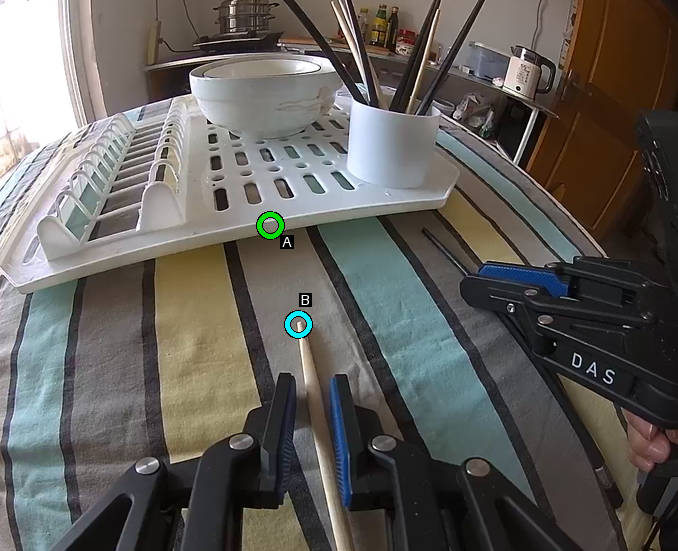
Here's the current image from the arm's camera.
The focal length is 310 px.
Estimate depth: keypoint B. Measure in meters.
0.144
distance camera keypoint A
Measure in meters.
0.172
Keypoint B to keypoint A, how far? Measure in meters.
0.063
